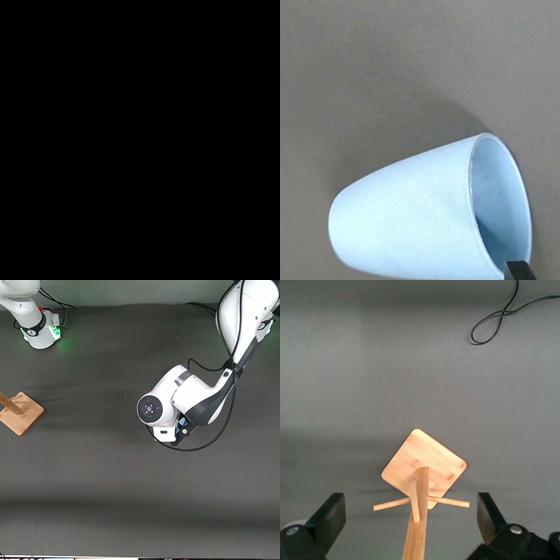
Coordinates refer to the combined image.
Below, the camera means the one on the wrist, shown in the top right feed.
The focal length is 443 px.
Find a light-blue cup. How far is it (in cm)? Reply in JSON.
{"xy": [413, 215], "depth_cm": 22.6}
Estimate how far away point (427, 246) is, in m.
0.223
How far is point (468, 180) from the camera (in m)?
0.208
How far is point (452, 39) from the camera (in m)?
0.268
